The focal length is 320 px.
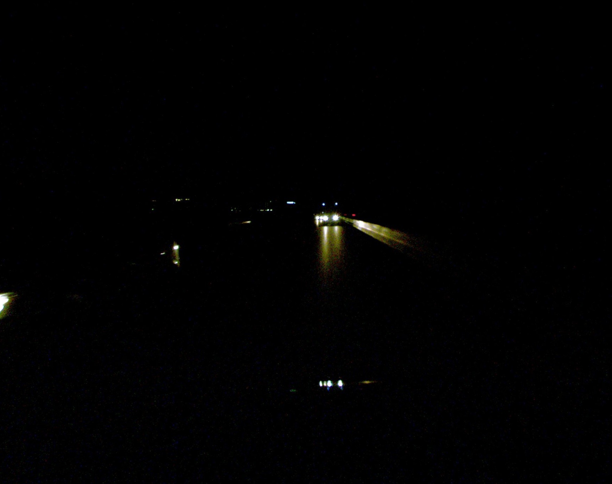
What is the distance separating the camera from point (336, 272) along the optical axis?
9152 millimetres

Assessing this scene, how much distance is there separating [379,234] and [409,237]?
7332mm

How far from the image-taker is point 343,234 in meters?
24.7

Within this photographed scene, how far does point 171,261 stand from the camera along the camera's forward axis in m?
6.69

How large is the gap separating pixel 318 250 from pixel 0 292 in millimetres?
11504

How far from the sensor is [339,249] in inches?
575

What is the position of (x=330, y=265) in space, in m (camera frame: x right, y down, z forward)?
(0.82, 0.74, 10.51)

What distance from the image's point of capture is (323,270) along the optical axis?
9.52m

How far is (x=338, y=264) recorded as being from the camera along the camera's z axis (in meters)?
10.6

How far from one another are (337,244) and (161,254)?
11.7 metres

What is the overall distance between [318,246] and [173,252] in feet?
34.2

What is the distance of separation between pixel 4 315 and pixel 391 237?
42.7 ft

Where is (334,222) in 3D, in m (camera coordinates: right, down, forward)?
(4.10, -2.72, 45.27)

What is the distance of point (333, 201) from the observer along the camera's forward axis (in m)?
46.7

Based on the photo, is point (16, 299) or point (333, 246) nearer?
point (16, 299)

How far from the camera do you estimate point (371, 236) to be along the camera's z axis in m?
20.6

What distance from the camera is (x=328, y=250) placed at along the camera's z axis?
47.4 ft

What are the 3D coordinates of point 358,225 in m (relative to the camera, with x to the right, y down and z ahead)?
(5.52, -1.65, 32.76)

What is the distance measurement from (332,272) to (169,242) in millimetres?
4322
